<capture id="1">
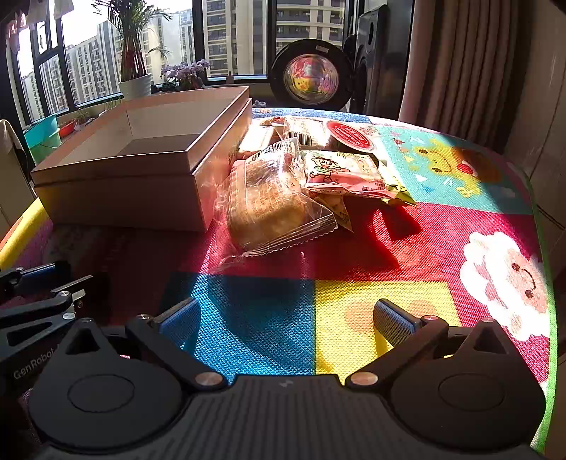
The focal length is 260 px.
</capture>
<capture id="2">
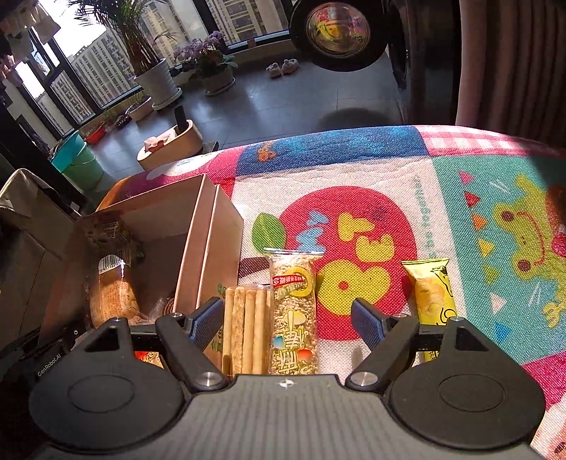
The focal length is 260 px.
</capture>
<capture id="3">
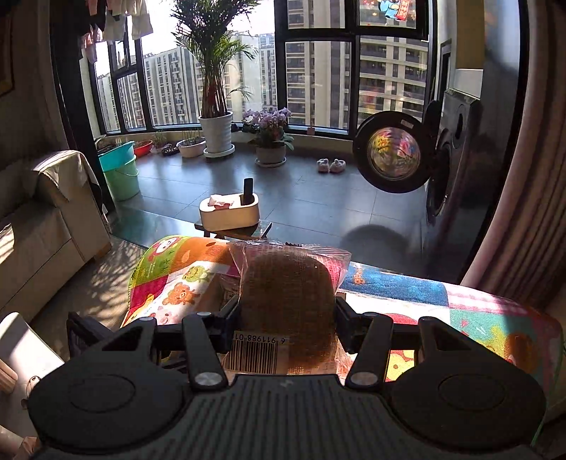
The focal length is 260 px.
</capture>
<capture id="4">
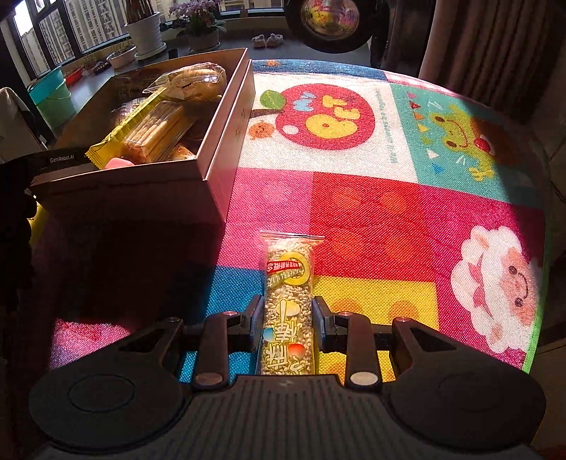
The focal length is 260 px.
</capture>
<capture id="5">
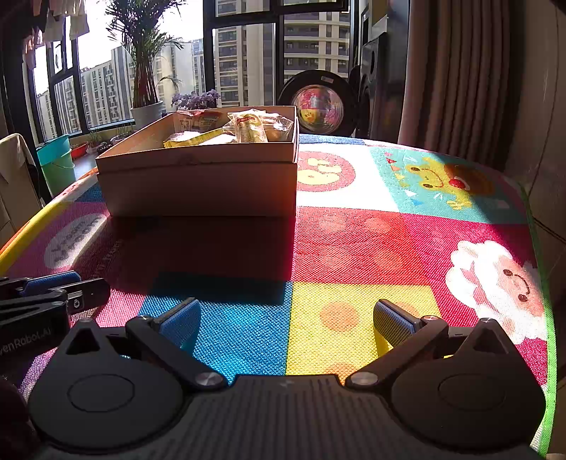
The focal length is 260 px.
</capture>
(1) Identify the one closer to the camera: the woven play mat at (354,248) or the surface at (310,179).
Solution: woven play mat at (354,248)
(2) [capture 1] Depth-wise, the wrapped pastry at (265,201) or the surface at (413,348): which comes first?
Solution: surface at (413,348)
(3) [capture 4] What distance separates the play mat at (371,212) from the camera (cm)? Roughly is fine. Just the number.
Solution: 21
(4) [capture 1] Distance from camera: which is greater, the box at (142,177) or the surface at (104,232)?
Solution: surface at (104,232)
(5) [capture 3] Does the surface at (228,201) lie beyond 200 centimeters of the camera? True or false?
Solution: False.
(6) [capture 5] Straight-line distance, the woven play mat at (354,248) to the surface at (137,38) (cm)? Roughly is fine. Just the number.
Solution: 273
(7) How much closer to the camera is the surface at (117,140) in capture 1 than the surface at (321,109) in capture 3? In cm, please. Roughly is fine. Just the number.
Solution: 195
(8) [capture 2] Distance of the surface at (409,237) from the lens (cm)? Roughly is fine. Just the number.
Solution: 19
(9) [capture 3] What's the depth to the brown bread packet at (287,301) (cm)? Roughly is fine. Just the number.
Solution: 12
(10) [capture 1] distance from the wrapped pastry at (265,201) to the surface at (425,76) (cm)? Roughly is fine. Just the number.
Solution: 57
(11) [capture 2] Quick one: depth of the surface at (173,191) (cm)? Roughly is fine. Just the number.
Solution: 21
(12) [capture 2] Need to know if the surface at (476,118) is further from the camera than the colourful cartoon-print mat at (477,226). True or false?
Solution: True.
